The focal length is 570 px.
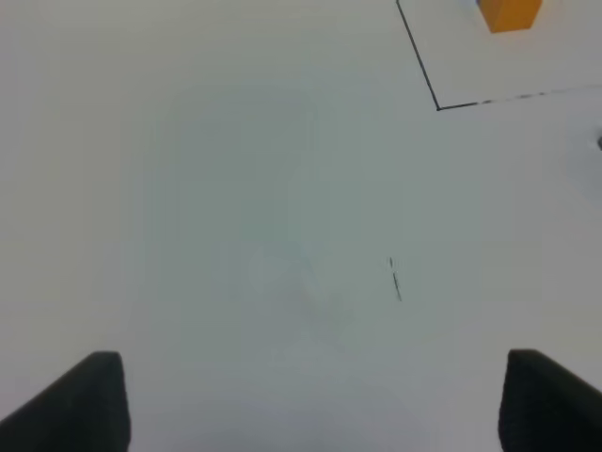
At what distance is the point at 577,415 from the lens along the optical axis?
0.097m

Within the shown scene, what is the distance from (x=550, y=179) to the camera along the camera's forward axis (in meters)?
0.469

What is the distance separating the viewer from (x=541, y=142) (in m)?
0.487

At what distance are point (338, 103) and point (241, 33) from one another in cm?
12.4

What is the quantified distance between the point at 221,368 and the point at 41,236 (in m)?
0.178

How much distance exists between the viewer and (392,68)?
527 millimetres

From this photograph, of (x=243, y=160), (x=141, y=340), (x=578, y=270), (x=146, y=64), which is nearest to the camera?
(x=141, y=340)

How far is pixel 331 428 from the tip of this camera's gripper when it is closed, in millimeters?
271

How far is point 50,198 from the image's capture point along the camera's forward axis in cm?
46.0

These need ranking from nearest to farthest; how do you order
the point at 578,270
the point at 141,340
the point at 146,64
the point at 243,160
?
1. the point at 141,340
2. the point at 578,270
3. the point at 243,160
4. the point at 146,64

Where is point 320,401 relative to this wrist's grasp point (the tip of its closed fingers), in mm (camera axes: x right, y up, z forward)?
(6, -85, 260)

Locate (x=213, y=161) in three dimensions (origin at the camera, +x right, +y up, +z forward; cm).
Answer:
(-7.7, 5.7, 47.8)

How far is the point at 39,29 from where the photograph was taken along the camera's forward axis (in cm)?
55.1

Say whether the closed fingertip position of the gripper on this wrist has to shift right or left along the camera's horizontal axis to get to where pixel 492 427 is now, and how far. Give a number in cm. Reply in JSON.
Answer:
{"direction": "right", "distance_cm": 11.8}

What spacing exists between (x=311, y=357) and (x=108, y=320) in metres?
0.148

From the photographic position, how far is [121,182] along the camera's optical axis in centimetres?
46.8

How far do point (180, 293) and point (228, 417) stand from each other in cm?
9.7

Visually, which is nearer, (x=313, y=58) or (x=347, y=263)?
(x=347, y=263)

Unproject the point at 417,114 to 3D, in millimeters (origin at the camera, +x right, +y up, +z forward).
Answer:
(97, 101, 502)

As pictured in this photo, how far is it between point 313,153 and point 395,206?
84mm

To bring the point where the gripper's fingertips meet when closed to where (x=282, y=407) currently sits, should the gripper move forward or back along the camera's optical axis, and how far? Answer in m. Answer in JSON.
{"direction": "forward", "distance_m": 0.258}

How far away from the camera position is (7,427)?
0.094 metres

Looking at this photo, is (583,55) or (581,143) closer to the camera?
(581,143)

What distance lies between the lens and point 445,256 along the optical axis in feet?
1.431

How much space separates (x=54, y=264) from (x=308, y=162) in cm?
21.4

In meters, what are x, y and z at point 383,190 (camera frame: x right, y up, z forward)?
(0.063, 0.032, 0.465)
